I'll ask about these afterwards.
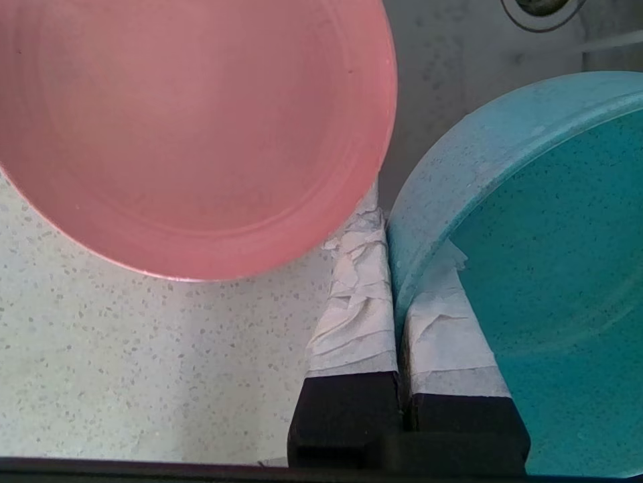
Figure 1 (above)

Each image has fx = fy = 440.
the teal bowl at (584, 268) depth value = 164 mm
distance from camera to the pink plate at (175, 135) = 244 mm
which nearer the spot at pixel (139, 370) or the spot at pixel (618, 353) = the spot at pixel (618, 353)
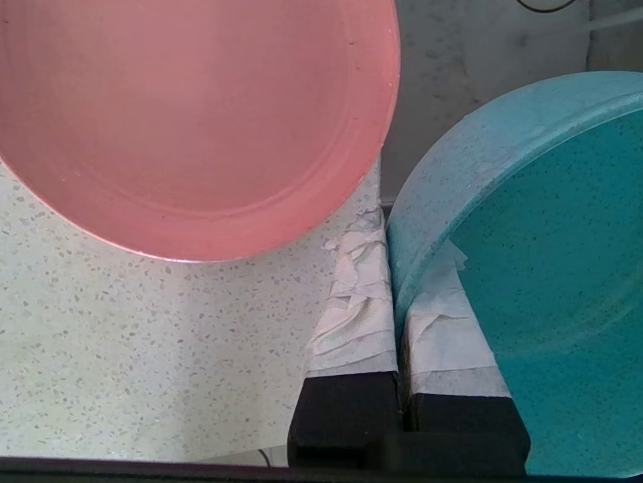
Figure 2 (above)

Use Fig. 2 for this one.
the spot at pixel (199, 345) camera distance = 294 mm
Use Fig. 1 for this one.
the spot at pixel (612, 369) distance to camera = 161 mm
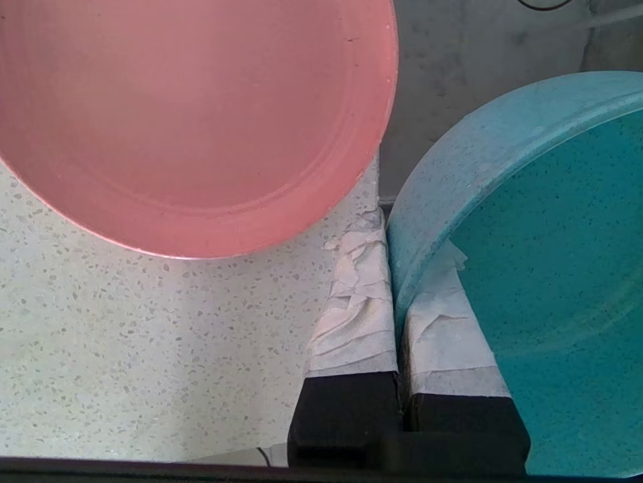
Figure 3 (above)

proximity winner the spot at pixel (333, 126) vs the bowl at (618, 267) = the bowl at (618, 267)
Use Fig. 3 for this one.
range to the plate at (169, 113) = 237 mm
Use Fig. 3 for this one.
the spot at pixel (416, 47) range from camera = 458 mm
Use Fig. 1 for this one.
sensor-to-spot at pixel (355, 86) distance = 243 mm
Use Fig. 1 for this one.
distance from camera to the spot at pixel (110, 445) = 309 mm
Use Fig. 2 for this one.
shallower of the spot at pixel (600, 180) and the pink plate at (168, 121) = the spot at pixel (600, 180)
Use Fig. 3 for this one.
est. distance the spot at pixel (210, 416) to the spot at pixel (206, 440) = 21 mm
